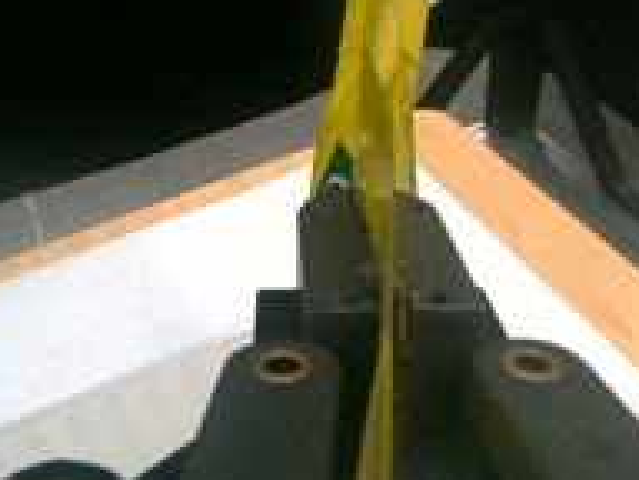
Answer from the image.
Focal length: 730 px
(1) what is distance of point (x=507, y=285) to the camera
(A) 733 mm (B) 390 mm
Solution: B
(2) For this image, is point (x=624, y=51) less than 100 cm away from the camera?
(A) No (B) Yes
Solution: A
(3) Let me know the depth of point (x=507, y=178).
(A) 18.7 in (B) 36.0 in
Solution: A
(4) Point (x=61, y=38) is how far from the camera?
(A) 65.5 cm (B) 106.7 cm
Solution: B
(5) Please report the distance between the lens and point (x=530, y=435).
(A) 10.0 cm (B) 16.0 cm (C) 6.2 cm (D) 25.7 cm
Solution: C
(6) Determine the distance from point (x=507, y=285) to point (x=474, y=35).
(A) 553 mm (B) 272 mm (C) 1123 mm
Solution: C
